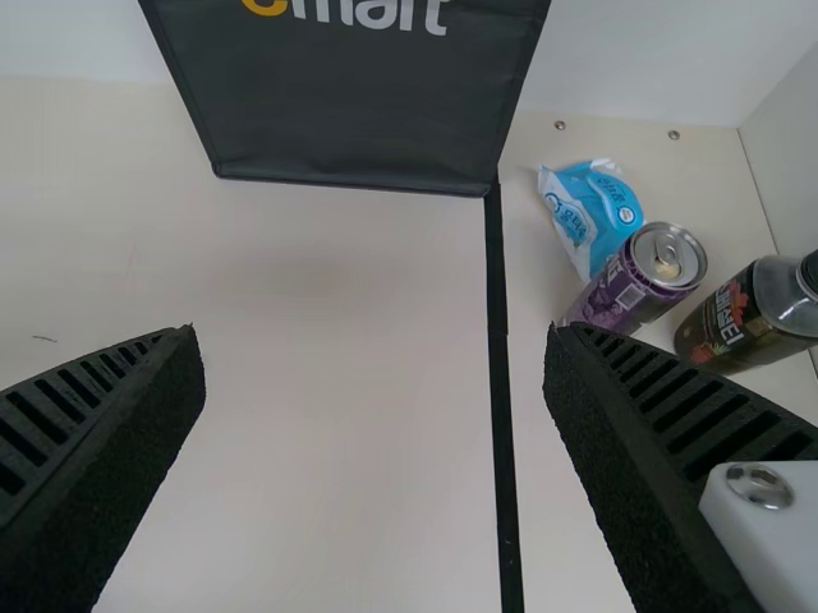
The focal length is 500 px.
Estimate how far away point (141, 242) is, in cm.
48.1
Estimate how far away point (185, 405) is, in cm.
10.5
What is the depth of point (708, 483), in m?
0.062
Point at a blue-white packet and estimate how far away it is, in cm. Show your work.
Location: (594, 210)
Opposite edges: (556, 227), (631, 190)
Size in pixels = √((631 − 556)² + (227 − 190)²) = 84 px
Physical size ≈ 7.8 cm
Distance from the camera = focal length × physical size ÷ size in pixels = 500 × 7.8 ÷ 84 = 46.4 cm
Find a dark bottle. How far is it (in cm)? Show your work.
Location: (759, 318)
Opposite edges: (738, 272), (764, 364)
Size in pixels = √((764 − 738)² + (364 − 272)²) = 96 px
Physical size ≈ 7.7 cm
Distance from the camera = focal length × physical size ÷ size in pixels = 500 × 7.7 ÷ 96 = 40.1 cm
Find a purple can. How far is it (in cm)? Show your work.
Location: (657, 268)
Opposite edges: (607, 260), (661, 314)
Size in pixels = √((661 − 607)² + (314 − 260)²) = 76 px
Physical size ≈ 5.4 cm
Distance from the camera = focal length × physical size ÷ size in pixels = 500 × 5.4 ÷ 76 = 35.5 cm
